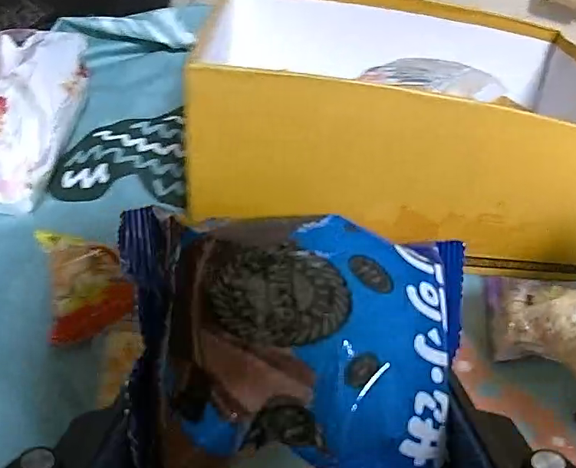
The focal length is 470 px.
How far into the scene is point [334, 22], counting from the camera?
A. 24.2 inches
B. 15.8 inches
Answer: B
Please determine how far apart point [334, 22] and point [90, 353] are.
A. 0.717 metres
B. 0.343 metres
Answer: B
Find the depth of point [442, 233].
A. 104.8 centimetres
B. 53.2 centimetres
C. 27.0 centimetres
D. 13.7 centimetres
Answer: C
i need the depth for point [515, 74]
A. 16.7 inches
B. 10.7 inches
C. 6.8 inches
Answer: A
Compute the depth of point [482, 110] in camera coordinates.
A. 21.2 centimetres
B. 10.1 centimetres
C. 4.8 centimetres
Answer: A
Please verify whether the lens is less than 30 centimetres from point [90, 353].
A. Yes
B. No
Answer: A
